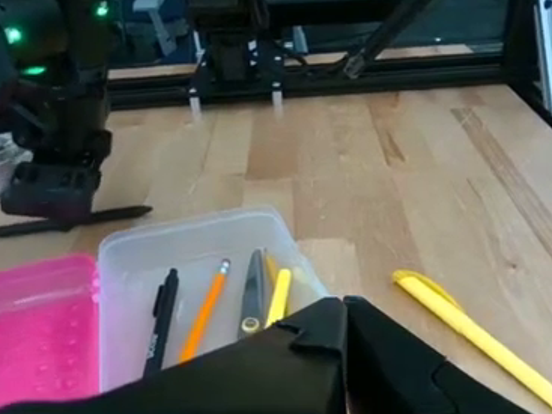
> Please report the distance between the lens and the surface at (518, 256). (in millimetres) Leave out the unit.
357
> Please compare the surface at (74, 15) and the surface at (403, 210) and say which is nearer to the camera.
surface at (74, 15)
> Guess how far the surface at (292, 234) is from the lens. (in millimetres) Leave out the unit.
403
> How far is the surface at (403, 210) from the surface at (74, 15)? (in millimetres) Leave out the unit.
285
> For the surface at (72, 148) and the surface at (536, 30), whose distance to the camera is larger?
surface at (536, 30)
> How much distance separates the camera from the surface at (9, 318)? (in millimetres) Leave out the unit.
337
